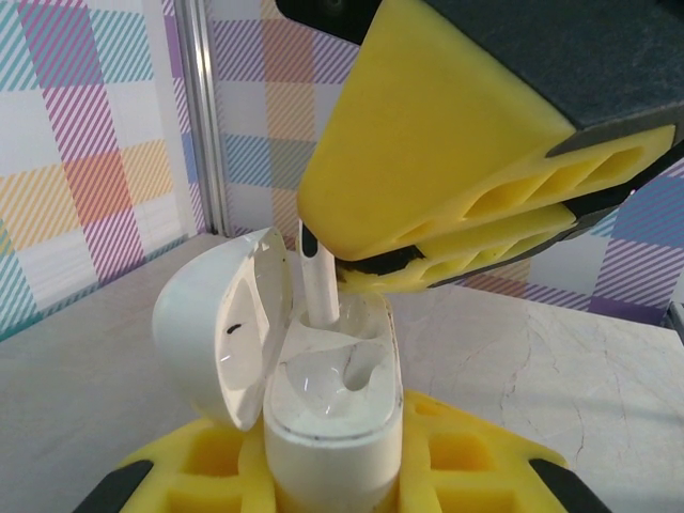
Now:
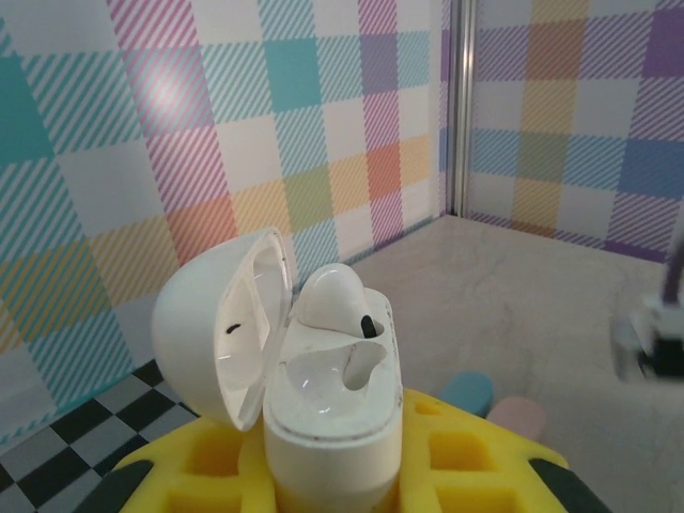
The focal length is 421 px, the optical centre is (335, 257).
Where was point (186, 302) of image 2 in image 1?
on the gripper
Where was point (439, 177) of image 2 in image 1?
[190, 190]
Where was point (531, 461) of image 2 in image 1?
on the gripper
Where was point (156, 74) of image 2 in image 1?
out of view
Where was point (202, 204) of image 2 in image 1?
out of view
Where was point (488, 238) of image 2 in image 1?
hidden
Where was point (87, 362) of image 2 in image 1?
out of view
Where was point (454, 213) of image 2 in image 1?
[214, 230]
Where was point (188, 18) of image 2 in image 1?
out of view
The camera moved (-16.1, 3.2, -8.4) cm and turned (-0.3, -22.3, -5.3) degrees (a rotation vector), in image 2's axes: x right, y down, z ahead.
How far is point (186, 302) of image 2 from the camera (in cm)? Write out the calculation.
Match in image 1: it moves with the camera, so can't triangulate
Estimated depth: about 5.8 cm
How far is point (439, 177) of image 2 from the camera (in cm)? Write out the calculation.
Match in image 1: (190, 190)
Lens distortion: small
With the camera's turn undone = (190, 190) rotated by (0.3, 22.3, 5.3) degrees = (365, 186)
Parallax in x = 365 - 439 = -74 px
Pixels from centre = 365 - 335 = 30 px
Depth = (focal length * move right - pixels from centre * move ahead) / parallax = (421 * (-16.1) - 30 * (-8.4)) / (-74) = (-6778.1 - (-252)) / (-74) = -6526.1 / (-74) = 88.2 cm
